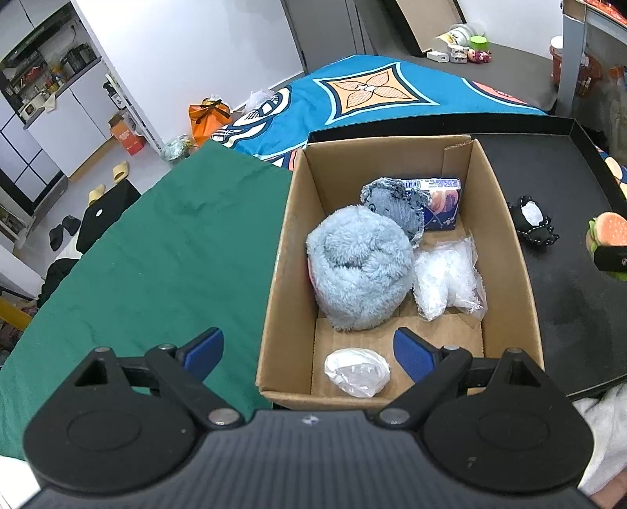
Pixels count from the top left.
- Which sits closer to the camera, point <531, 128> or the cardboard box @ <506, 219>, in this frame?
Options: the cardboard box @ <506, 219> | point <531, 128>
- the cardboard box @ <506, 219>
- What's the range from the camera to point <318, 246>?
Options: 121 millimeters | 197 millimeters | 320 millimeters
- 197 millimeters
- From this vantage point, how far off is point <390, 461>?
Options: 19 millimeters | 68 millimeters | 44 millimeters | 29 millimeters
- 44 millimeters
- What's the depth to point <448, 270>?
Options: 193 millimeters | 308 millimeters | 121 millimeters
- 193 millimeters
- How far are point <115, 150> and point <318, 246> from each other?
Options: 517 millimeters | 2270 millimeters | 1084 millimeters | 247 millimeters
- 2270 millimeters
